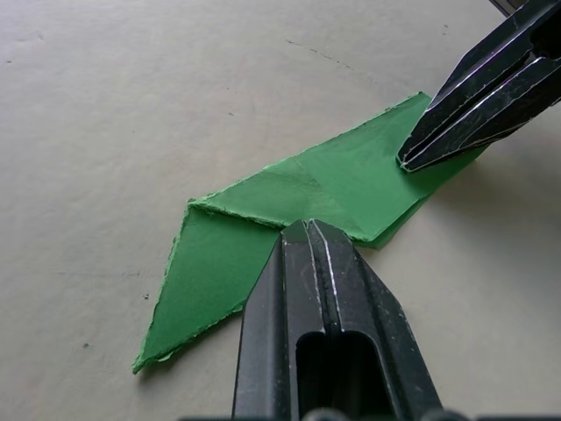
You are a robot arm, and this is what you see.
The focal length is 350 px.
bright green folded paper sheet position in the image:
(289, 211)
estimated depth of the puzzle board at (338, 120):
no puzzle board visible
